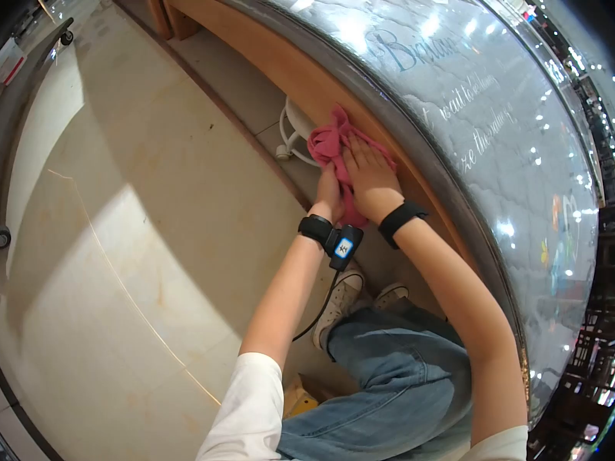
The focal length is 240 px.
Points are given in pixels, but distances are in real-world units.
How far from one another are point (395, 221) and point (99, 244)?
32.19 inches

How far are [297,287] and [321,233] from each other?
91mm

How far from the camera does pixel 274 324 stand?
11.00 inches

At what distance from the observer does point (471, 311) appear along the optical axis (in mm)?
208

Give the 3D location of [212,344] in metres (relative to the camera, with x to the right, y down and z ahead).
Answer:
(-0.277, 0.328, 0.594)

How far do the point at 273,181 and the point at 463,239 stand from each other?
1.716ft

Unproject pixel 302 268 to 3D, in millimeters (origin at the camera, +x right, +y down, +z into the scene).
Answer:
(-7, 51, 320)

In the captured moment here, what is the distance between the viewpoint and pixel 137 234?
0.576 meters

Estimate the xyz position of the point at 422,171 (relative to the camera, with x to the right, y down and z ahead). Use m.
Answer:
(0.173, -0.090, 0.319)

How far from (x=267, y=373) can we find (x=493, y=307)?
0.896 ft

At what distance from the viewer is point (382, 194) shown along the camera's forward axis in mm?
305

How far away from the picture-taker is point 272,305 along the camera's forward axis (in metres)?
0.288

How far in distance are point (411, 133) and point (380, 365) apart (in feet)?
1.089

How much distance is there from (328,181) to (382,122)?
127 mm

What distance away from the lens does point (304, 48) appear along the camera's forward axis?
0.318 m

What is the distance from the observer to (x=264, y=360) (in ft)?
0.793

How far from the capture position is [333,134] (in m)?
0.348

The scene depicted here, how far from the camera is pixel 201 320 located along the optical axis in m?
0.588
